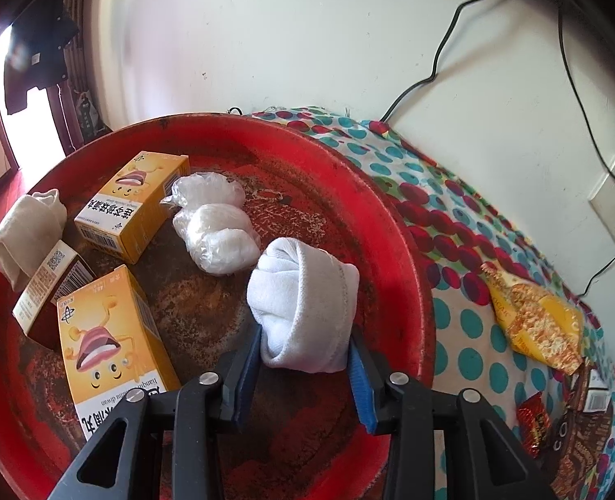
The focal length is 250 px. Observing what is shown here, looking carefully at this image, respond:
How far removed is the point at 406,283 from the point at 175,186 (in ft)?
0.46

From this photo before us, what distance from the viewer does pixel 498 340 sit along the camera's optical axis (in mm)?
150

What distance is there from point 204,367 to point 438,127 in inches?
13.93

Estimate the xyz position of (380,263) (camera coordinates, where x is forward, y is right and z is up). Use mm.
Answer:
(151, 45, -8)

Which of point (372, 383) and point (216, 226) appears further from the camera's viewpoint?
point (216, 226)

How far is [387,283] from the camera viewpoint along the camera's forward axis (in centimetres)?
14.1

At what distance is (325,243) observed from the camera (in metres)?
0.17

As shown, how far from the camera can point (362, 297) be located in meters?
0.15

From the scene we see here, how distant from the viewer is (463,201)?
262 millimetres

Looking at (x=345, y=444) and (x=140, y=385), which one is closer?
(x=140, y=385)

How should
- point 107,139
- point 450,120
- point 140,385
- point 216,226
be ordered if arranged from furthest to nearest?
point 450,120 > point 107,139 > point 216,226 > point 140,385

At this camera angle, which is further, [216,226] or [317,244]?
[317,244]

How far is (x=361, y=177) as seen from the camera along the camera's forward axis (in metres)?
0.17

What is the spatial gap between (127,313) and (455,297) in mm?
211

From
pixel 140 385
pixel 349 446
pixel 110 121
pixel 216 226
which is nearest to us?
pixel 140 385

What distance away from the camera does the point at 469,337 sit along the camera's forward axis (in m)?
0.15

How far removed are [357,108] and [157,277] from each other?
342 millimetres

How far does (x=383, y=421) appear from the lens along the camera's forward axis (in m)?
0.06

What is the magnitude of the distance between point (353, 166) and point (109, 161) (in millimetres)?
230

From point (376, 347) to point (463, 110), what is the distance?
29.8cm

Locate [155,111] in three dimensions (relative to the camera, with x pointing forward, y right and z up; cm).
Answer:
(69.8, -54.9, 51.9)

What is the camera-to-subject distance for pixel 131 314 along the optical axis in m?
0.09

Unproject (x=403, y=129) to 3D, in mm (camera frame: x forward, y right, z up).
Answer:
(305, 134, 169)
